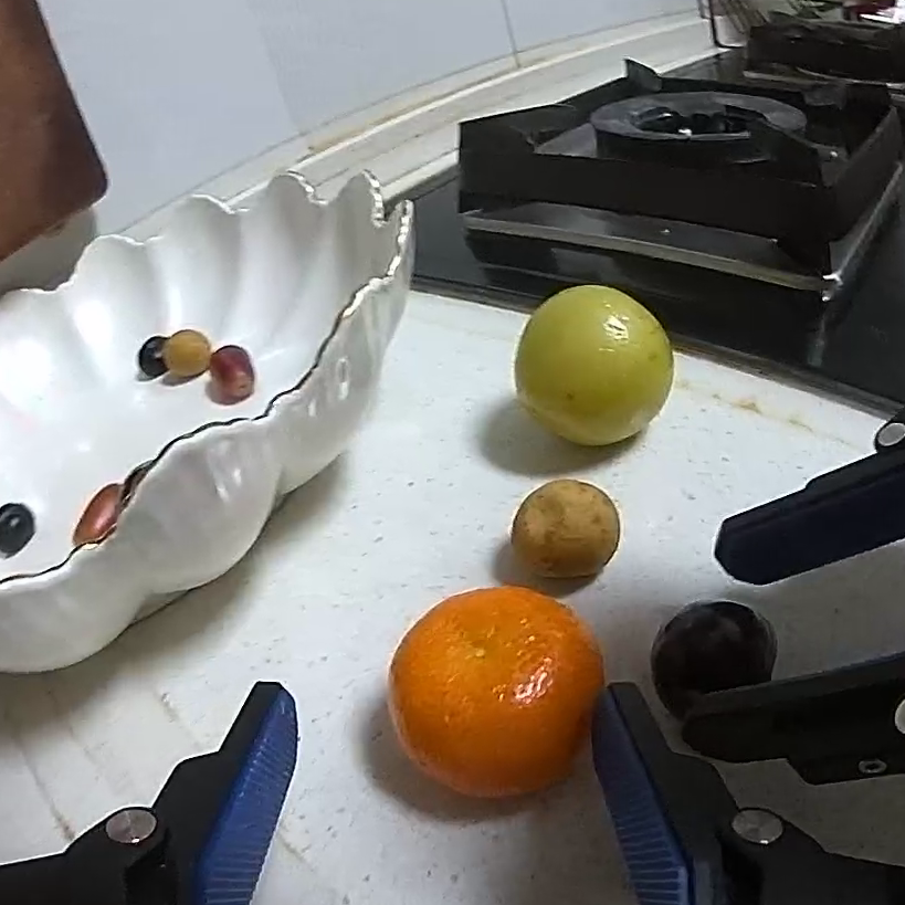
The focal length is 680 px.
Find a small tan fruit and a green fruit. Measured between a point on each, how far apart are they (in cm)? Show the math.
Small tan fruit: pixel (566, 526), depth ≈ 16.5 cm
Green fruit: pixel (591, 357), depth ≈ 18.3 cm
Difference in the image plane ≈ 4.8 cm
Depth difference = 18.3 − 16.5 = 1.8 cm
Distance = √(difference in the image plane² + depth difference²) = √(4.8² + 1.8²) = 5.1 cm
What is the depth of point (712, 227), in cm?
24.9
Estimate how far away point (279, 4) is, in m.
0.36
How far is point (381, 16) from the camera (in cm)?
41.5
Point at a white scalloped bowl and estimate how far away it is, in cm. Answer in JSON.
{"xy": [39, 417], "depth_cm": 30.7}
